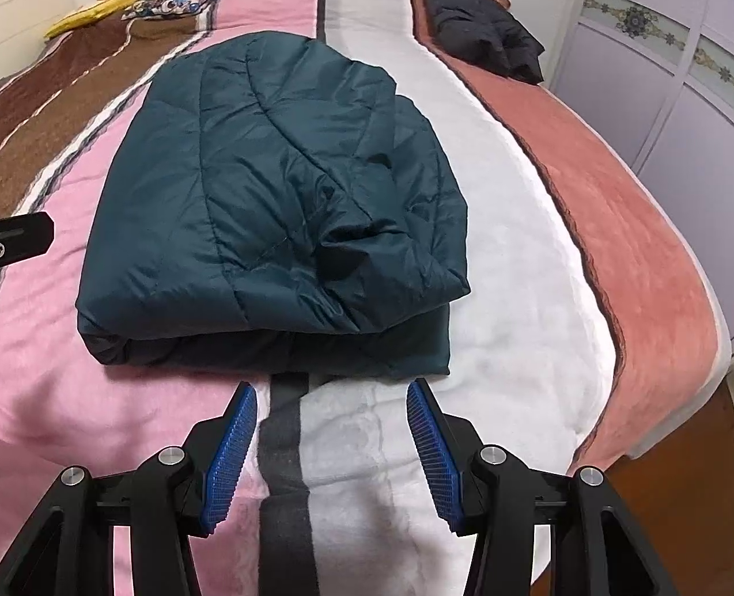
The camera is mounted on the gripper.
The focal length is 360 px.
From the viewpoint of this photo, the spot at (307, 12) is 90.1 cm away.
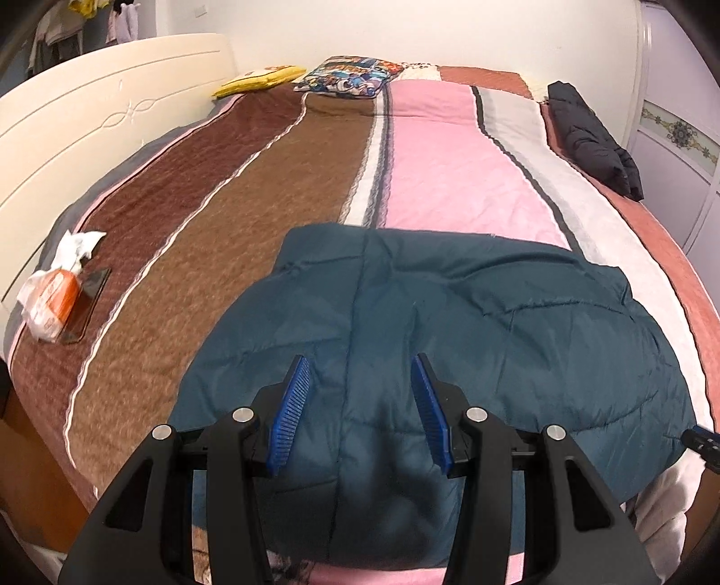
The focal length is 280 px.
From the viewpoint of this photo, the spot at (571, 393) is 14.4 cm away.
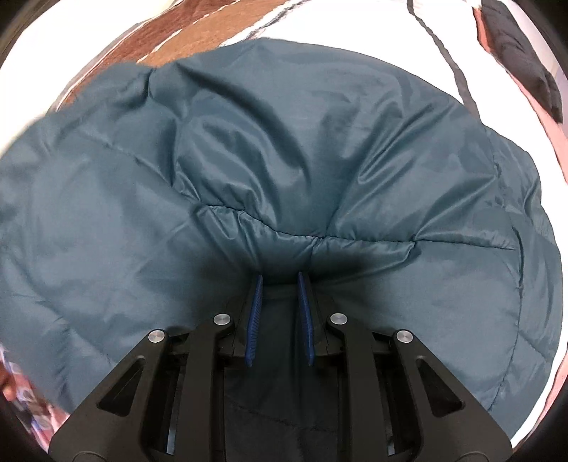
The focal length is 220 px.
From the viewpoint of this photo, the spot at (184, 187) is 12.4 cm away.
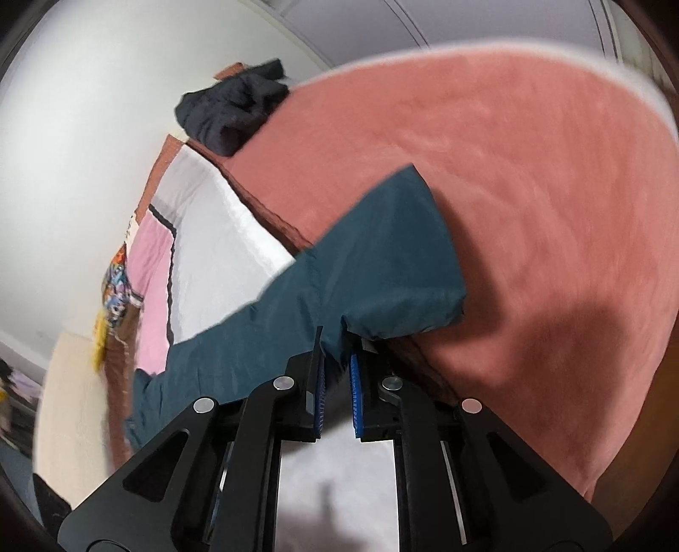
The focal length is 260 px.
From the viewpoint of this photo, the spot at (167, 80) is 92.5 cm away.
